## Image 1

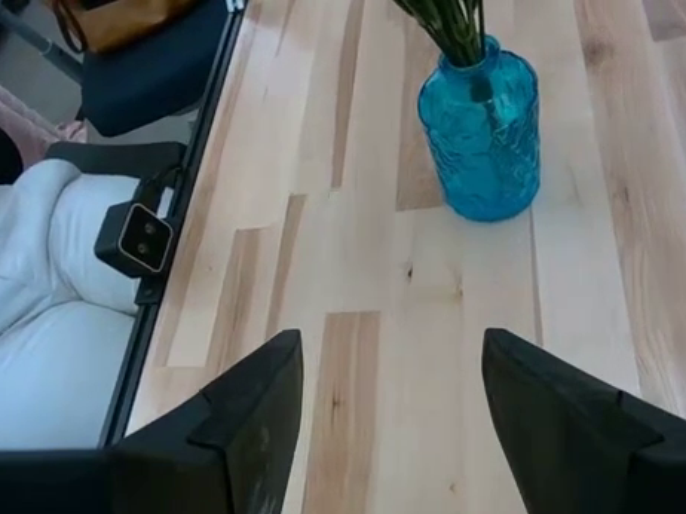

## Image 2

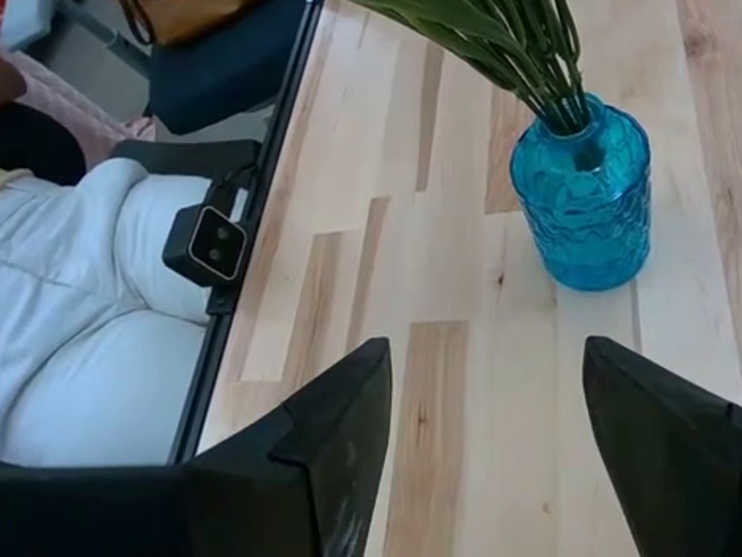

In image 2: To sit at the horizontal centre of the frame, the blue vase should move left.
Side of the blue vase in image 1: right.
